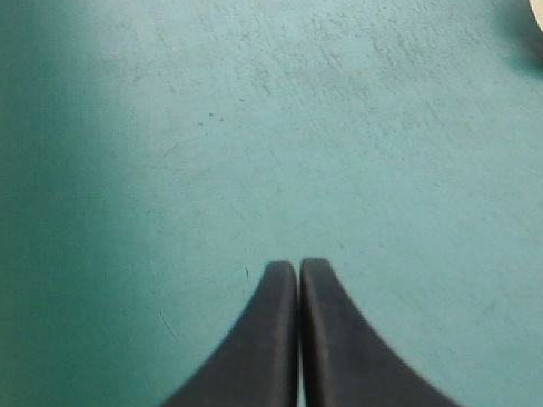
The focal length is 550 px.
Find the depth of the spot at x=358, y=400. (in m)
Measured from the camera, the spot at x=358, y=400 is 0.069 metres away.
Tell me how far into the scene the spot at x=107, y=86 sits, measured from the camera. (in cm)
The range from the camera to the spot at x=107, y=86 is 45.9 centimetres.
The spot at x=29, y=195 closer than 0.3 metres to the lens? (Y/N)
N
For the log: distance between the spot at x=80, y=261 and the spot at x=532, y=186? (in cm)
The spot at x=80, y=261 and the spot at x=532, y=186 are 31.2 centimetres apart.
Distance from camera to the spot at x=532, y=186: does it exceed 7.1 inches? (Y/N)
Y
